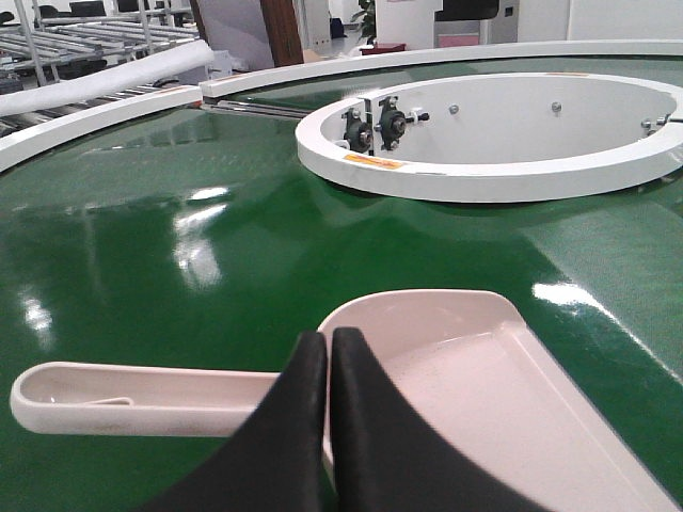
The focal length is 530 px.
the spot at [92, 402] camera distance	0.226 m
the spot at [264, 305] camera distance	0.439 m
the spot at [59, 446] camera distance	0.317 m
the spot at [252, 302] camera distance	0.446 m
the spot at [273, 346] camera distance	0.388 m
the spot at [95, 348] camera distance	0.405 m
